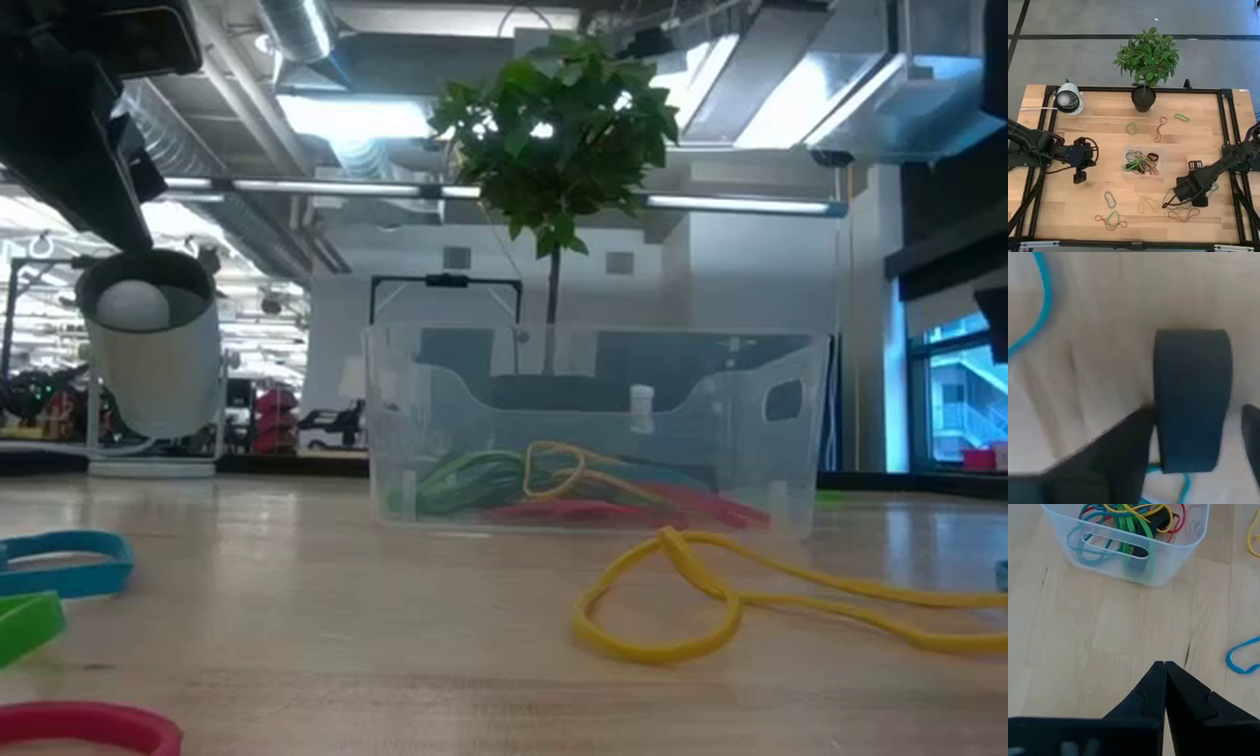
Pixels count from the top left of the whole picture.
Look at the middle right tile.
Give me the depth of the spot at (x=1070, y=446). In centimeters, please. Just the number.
9.8
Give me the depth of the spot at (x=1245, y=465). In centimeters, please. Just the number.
10.6
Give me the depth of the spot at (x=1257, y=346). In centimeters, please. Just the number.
7.7
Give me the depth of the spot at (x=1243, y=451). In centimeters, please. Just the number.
10.1
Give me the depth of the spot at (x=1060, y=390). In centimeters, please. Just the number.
8.5
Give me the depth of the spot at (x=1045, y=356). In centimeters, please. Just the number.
7.9
